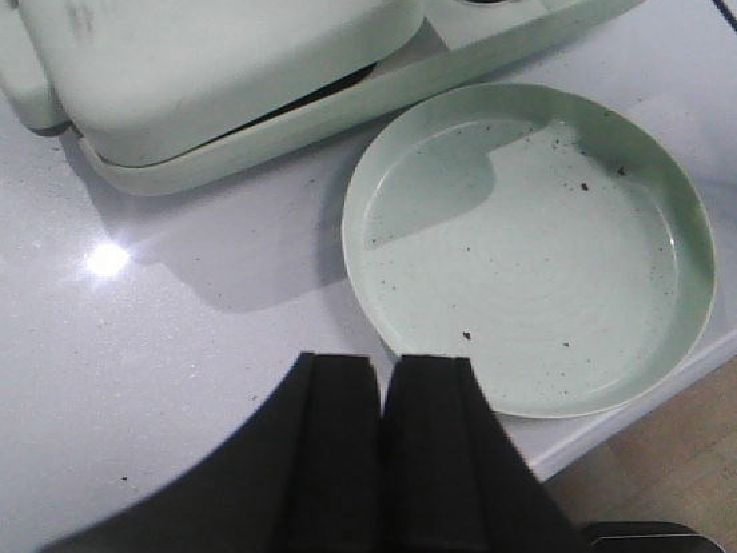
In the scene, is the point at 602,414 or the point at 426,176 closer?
the point at 602,414

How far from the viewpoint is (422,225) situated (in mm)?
345

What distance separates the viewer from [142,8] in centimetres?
26.9

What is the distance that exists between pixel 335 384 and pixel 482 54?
0.906 ft

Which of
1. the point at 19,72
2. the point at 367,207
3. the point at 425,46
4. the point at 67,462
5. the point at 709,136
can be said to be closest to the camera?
the point at 19,72

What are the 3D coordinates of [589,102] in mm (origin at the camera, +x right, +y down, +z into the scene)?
(123, -97, 362)

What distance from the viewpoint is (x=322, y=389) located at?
100mm

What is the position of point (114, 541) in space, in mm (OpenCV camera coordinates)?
(-25, 26, 66)

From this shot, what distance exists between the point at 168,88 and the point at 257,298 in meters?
0.112

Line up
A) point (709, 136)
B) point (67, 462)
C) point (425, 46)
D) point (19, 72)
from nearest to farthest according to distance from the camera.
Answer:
point (19, 72)
point (67, 462)
point (425, 46)
point (709, 136)

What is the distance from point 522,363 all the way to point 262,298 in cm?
13.2

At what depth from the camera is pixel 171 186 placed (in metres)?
0.305

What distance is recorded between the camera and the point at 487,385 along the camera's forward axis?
313 millimetres

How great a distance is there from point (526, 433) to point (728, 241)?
0.157 metres

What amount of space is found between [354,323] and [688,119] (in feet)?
0.768

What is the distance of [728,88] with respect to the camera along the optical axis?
0.394 m

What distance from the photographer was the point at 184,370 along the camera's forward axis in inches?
12.38

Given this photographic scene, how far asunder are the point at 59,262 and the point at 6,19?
4.48 inches

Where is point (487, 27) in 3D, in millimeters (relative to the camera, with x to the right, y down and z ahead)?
(60, -126, 329)

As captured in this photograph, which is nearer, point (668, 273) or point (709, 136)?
point (668, 273)

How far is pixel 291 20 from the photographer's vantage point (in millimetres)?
269

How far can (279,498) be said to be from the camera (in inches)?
2.90

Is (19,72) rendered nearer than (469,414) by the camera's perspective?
No
